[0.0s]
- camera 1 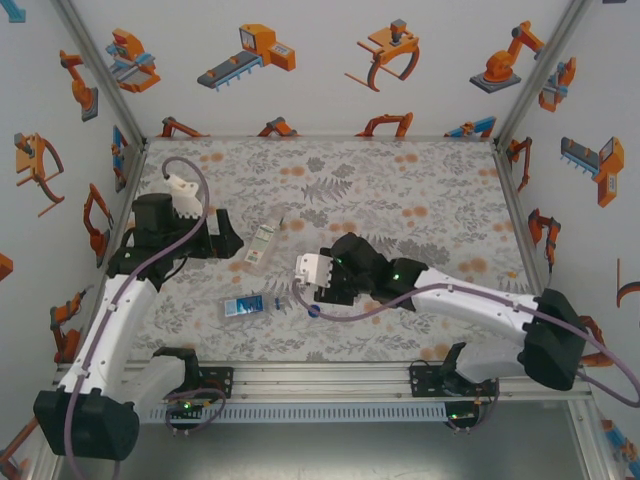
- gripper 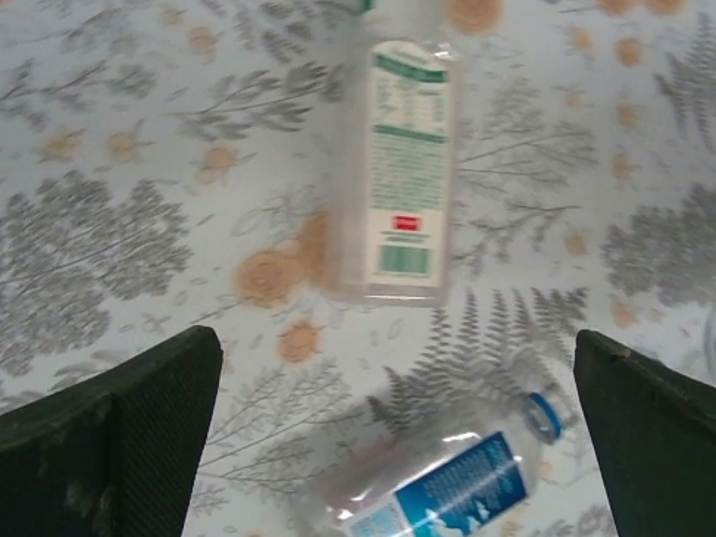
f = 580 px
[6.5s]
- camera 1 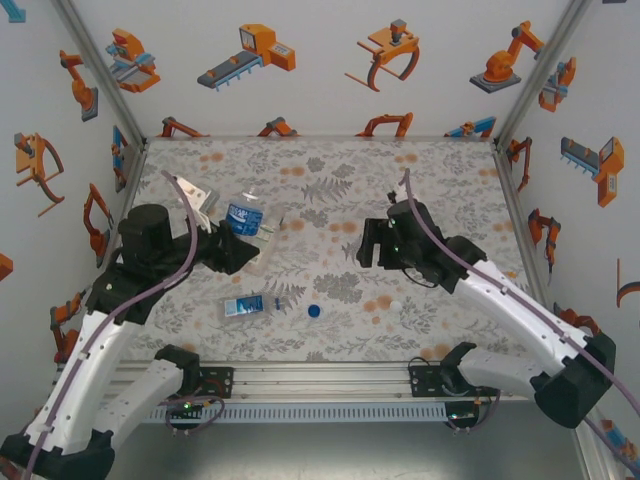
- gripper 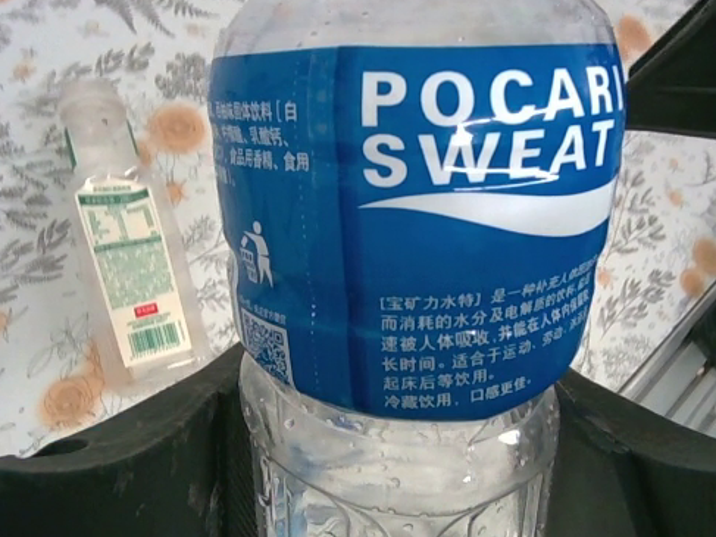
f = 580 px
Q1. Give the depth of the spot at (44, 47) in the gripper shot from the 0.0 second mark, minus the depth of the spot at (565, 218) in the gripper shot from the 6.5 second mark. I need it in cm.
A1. 21.5

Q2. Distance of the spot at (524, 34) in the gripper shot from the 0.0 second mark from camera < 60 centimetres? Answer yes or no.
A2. yes

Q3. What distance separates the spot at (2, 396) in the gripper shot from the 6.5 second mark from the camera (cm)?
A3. 35.9

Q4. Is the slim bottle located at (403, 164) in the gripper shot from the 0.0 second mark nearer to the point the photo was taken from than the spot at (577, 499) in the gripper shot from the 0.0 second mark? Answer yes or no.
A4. yes

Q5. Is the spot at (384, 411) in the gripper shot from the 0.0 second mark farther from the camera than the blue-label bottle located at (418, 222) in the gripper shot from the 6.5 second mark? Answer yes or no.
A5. yes

